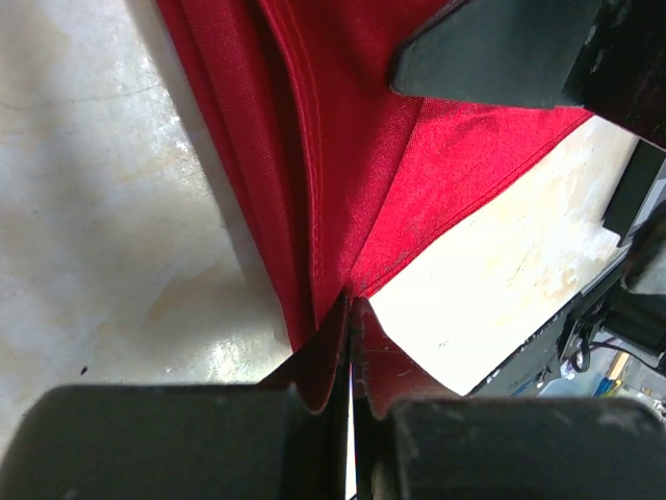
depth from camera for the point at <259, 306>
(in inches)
The camera is 5.0 inches from the point at <259, 306>.

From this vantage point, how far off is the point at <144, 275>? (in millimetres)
99 millimetres or so.

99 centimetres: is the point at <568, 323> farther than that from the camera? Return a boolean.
false

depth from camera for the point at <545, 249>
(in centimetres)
Depth: 27.6 centimetres.

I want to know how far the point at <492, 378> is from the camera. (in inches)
Estimated at 12.7 inches.

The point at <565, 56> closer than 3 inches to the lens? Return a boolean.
false

